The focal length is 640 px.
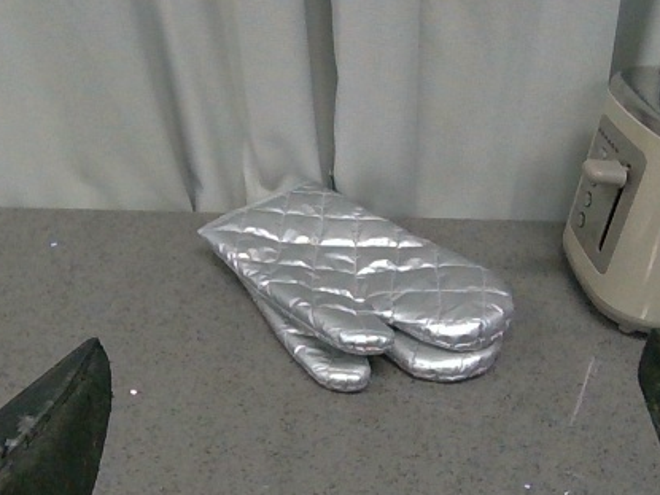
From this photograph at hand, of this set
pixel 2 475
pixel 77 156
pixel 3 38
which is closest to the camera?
pixel 2 475

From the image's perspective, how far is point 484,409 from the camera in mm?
471

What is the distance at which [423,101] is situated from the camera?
2.054ft

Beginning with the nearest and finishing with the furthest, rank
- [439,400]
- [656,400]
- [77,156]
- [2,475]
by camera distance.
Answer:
[2,475] → [656,400] → [439,400] → [77,156]

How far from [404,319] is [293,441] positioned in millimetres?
127

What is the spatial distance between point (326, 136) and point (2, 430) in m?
0.592

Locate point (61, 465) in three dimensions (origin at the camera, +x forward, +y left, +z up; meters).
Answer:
(0.080, 0.034, -0.028)

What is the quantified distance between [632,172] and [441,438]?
0.247 m

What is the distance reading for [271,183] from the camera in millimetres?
670

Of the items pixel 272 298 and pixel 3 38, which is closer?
pixel 272 298

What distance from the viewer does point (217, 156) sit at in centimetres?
66.4

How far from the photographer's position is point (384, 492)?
0.406 m

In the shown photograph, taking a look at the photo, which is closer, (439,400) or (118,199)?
(439,400)

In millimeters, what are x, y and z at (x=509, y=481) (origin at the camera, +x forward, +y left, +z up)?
(419, -117, -152)

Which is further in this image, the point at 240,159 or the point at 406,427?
the point at 240,159

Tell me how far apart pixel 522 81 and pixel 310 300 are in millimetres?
299

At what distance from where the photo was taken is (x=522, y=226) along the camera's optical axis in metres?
0.692

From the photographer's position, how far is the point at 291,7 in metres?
0.555

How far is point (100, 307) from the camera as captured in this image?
0.547m

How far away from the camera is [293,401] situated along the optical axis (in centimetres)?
46.9

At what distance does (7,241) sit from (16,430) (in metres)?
0.623

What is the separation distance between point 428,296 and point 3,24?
45.7cm

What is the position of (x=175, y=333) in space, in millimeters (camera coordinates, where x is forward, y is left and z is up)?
(524, 128, -71)
